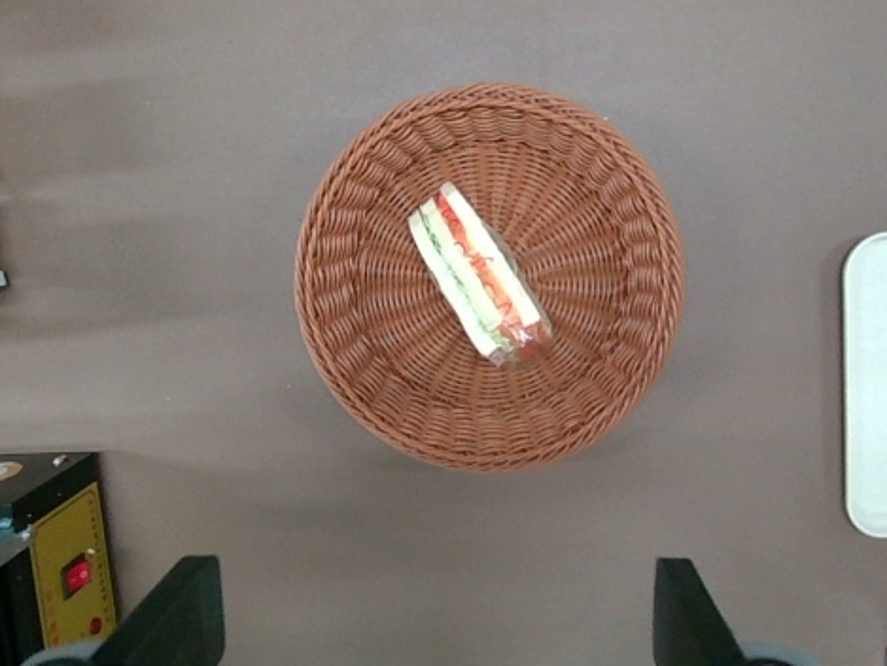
Is 7 in forward too far, in the sense that the gripper's fingertips would go past the sandwich? Answer in JSON.

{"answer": false}

Does the gripper's pointing line miss the sandwich by more than 2 in? Answer in JSON.

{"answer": false}

Tell me if the basket at <362, 352> is on the right or left side of the gripper as shown in the photo. Answer in JSON.

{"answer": "left"}

